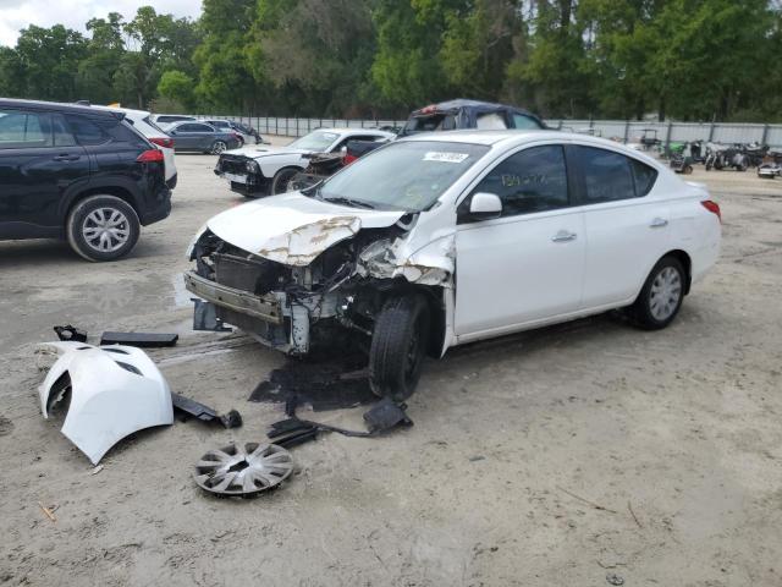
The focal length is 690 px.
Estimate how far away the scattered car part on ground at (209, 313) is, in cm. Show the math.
Opposite edges: (192, 328), (232, 328)
True size ≈ 28.5 cm
Apparent size = 232 − 192 = 40 px
Depth = focal length × true size ÷ apparent size = 690 × 28.5 ÷ 40 = 491.6 cm
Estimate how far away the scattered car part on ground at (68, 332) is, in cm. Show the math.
Opposite edges: (53, 331), (87, 333)
True size ≈ 25.0 cm
Apparent size = √((87 − 53)² + (333 − 331)²) = 34 px
Depth = focal length × true size ÷ apparent size = 690 × 25.0 ÷ 34 = 507.4 cm
